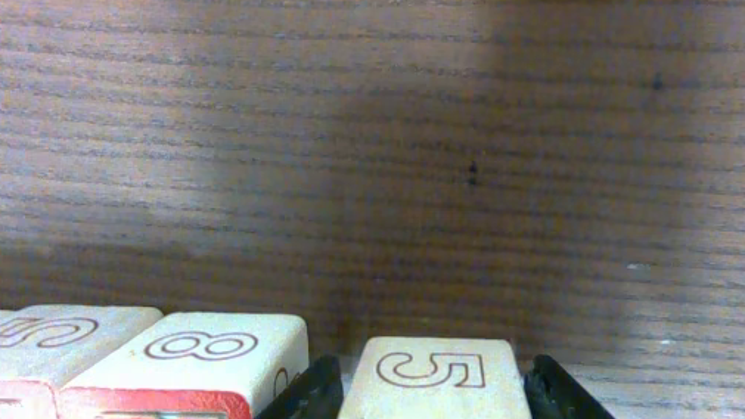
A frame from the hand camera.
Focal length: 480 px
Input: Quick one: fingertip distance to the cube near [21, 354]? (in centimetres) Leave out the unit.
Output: 7.0
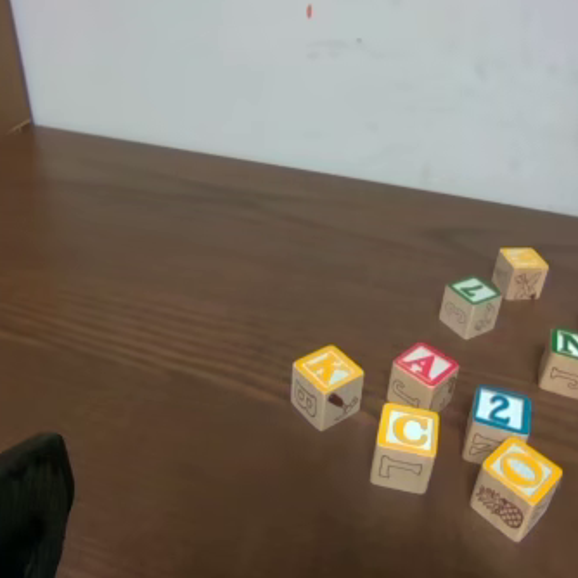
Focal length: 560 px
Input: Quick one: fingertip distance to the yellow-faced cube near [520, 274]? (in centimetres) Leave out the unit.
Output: 36.7
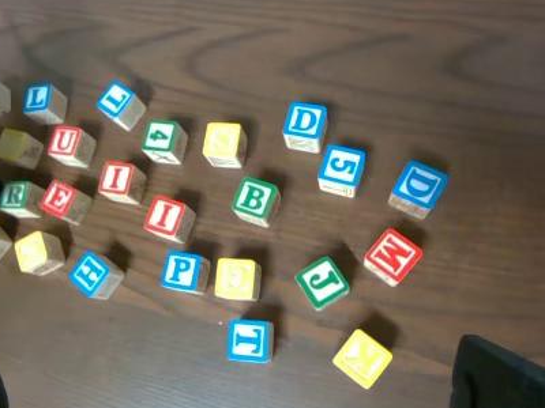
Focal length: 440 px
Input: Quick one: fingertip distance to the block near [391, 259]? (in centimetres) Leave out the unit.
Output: 25.8
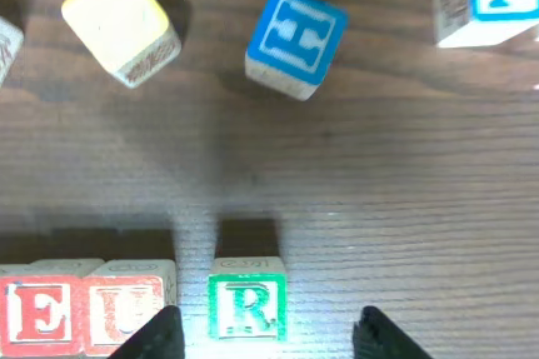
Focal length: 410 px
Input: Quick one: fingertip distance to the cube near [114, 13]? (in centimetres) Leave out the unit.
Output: 12.2
